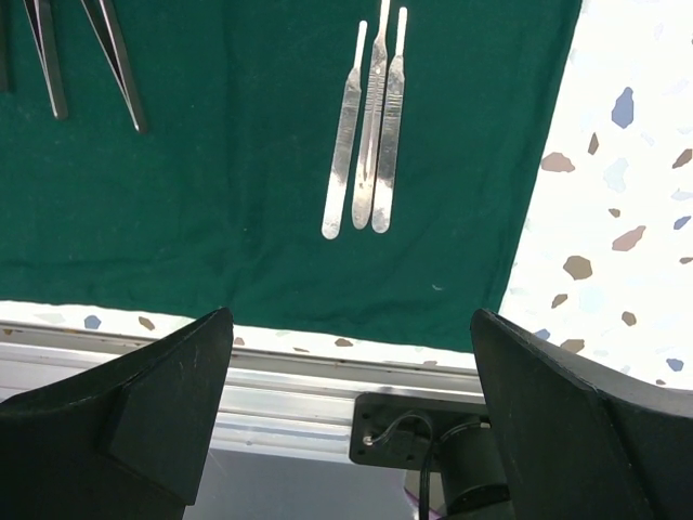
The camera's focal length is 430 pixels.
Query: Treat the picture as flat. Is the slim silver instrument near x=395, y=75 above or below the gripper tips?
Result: Above
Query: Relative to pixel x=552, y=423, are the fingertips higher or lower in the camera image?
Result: Higher
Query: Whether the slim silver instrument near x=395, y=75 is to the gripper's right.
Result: Yes
